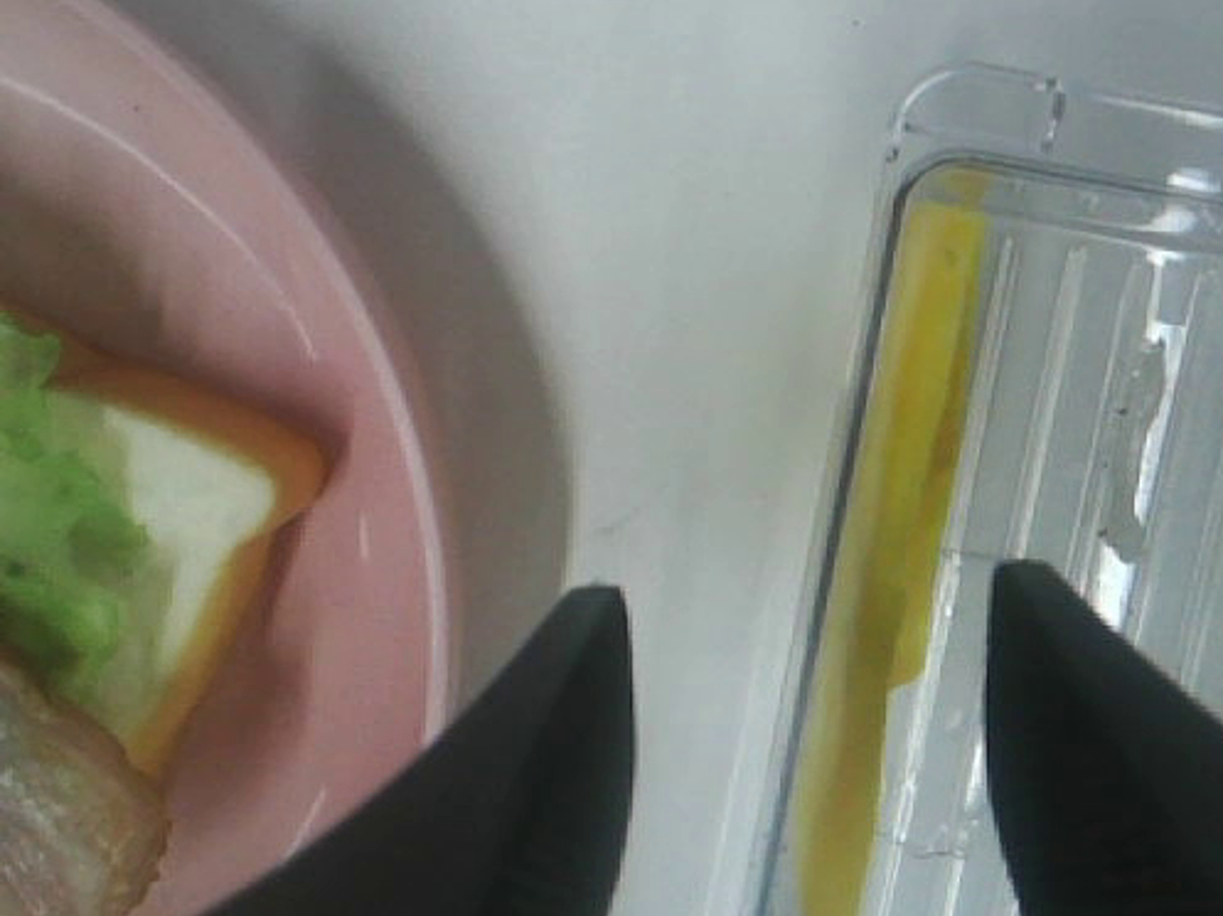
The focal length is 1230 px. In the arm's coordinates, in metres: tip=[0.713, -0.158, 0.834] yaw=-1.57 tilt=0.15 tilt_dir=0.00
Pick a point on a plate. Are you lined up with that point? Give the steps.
Plate: pixel (156, 235)
Going straight down, the gripper lands at: (775, 412)
Gap right in the picture ≈ -0.097 m
Gap up in the picture ≈ 0.030 m
Picture right, in the arm's axes = (cos(yaw), sin(yaw)) = (cos(-1.57), sin(-1.57)) = (0.001, -1.000)
Picture up, in the arm's axes = (-sin(yaw), cos(yaw)) = (1.000, 0.001)
Move = gap right × picture right + gap up × picture up = -0.097 × (0.001, -1.000) + 0.030 × (1.000, 0.001) = (0.030, 0.097) m
New position = tip + move = (0.713, -0.158) + (0.030, 0.097) = (0.743, -0.061) m
Distance to move = √(0.030² + 0.097²) = 0.102 m
Lined up (within 0.02 m)? 0.102 ≥ 0.02, so no
